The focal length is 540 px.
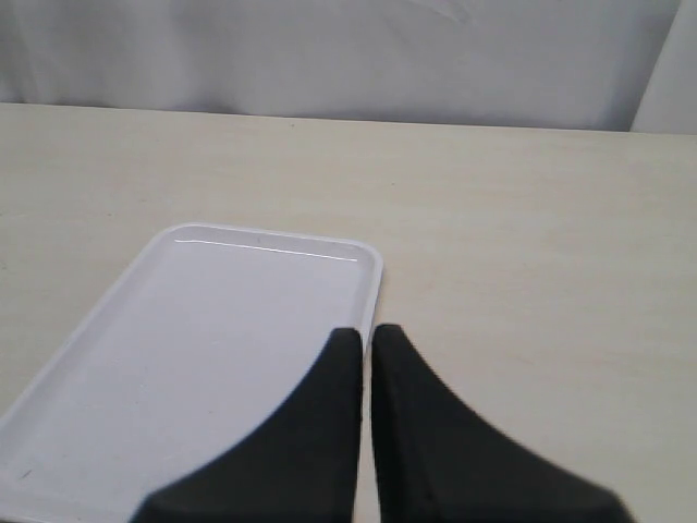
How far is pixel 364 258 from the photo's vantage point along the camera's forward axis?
43.5 cm

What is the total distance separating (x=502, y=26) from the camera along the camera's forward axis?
600mm

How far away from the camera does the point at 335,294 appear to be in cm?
40.6

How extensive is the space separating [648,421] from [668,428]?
0.011 m

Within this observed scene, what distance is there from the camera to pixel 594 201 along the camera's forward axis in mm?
518

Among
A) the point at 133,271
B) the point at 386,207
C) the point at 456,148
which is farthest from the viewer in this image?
the point at 456,148

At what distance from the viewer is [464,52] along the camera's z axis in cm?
61.9

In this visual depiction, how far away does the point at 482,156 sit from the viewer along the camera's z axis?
58.9 cm

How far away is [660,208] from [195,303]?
0.429 meters

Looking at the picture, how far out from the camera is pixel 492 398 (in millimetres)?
331

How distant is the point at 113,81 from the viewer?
0.677 meters

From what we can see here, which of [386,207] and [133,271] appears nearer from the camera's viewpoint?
[133,271]

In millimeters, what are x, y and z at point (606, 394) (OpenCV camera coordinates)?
(161, 96, 336)

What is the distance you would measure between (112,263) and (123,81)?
0.336 metres

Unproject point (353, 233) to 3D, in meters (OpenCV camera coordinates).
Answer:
(0.006, -0.005, 0.472)

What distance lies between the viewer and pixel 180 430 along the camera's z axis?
306 mm

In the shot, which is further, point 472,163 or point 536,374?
point 472,163

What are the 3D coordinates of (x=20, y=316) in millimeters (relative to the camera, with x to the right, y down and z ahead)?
(-232, 54, 385)

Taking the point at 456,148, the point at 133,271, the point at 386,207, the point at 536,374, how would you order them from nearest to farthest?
the point at 536,374 → the point at 133,271 → the point at 386,207 → the point at 456,148

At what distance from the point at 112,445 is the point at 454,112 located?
519 millimetres

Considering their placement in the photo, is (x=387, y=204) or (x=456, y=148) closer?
(x=387, y=204)

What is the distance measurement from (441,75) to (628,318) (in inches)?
14.23

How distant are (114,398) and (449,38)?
502mm
